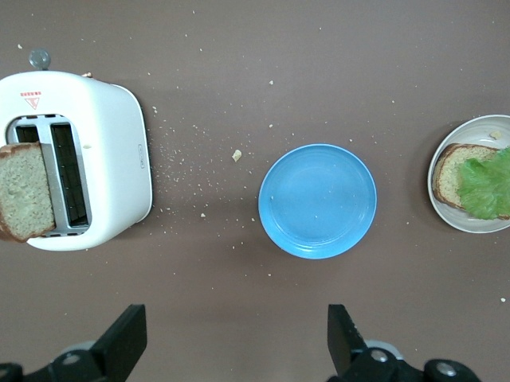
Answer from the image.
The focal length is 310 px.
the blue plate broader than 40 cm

no

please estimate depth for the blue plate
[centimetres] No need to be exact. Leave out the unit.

53

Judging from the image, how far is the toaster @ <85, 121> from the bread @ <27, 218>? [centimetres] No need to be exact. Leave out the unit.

13

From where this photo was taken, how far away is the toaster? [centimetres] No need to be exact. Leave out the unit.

36

